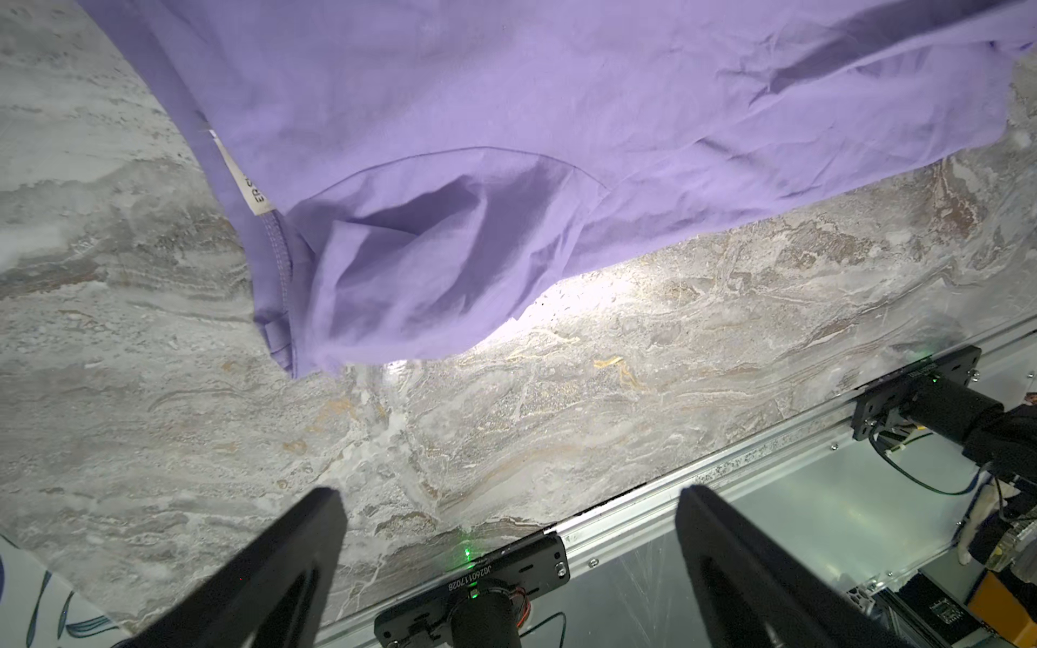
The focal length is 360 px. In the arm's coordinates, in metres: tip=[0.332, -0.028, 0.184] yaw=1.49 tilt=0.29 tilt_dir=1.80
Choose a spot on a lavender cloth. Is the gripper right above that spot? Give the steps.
Lavender cloth: pixel (477, 149)
Where the gripper would land: (442, 285)
Error right in the image ≈ 0.026 m
Error up in the image ≈ 0.082 m
Image right, in the arm's axes = (cos(yaw), sin(yaw)) = (cos(1.49), sin(1.49)) = (0.081, 0.997)
Image up, in the arm's axes = (-sin(yaw), cos(yaw)) = (-0.997, 0.081)
Move = error right · image right + error up · image up = 0.026 · (0.081, 0.997) + 0.082 · (-0.997, 0.081) = (-0.080, 0.033) m
Goal = tip + move = (0.332, -0.028) + (-0.080, 0.033) = (0.252, 0.005) m
Distance to move = √((-0.080)² + 0.033²) = 0.087 m
Lined up (within 0.02 m)? 0.087 ≥ 0.02, so no
